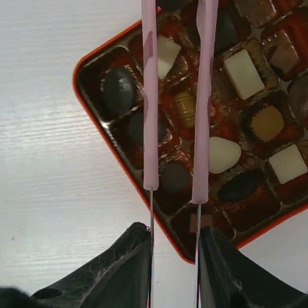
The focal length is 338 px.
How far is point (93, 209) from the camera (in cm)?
31.5
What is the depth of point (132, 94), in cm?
26.2
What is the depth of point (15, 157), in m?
0.30
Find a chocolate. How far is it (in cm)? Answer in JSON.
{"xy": [243, 72], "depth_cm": 27.3}
